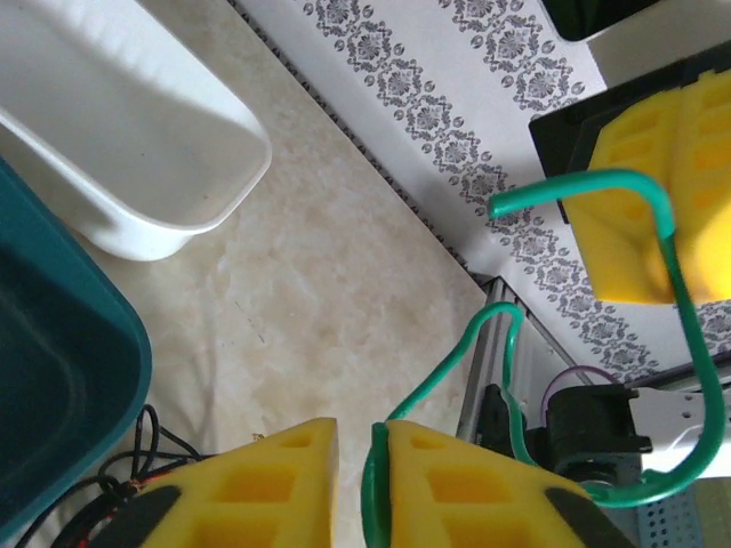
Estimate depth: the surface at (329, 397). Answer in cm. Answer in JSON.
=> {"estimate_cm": 36.5}
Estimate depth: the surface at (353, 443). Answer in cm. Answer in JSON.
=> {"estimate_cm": 35.9}
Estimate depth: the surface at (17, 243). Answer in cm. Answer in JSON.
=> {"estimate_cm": 22.8}
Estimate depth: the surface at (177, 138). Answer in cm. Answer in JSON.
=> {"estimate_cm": 37.8}
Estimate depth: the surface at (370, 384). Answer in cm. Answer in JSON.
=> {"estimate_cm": 40.4}
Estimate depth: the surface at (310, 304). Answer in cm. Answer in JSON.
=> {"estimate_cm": 40.0}
